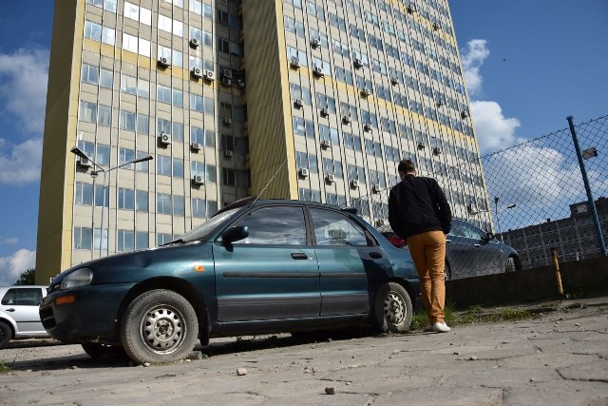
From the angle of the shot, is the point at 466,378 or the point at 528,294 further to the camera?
the point at 528,294

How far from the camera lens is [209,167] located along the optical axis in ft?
127

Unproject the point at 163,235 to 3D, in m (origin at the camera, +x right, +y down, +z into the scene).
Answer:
(-10.16, 2.34, 34.28)

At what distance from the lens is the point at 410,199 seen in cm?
552

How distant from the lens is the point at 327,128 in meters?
42.4

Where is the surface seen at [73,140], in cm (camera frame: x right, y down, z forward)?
(-1544, -420, 3169)

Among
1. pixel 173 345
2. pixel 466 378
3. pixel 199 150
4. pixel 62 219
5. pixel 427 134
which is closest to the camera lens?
pixel 466 378

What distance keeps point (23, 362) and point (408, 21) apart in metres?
58.2

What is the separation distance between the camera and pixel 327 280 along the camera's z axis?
5.18 meters

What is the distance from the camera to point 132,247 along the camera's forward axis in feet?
106

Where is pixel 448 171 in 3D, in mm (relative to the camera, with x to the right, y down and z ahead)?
(3290, -712, 10734)

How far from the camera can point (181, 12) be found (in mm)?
39844

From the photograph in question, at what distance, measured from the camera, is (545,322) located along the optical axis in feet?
15.9

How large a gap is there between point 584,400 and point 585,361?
88cm

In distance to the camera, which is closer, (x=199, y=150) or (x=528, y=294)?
(x=528, y=294)

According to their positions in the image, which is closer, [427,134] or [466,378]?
[466,378]

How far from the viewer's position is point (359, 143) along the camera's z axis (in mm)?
44812

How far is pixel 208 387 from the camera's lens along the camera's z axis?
2.67 metres

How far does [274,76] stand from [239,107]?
4713 millimetres

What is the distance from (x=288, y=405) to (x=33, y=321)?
11427mm

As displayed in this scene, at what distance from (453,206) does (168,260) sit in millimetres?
7143

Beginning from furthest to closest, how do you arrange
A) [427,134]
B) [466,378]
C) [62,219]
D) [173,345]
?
[427,134] > [62,219] > [173,345] > [466,378]

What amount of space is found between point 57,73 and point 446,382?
4056cm
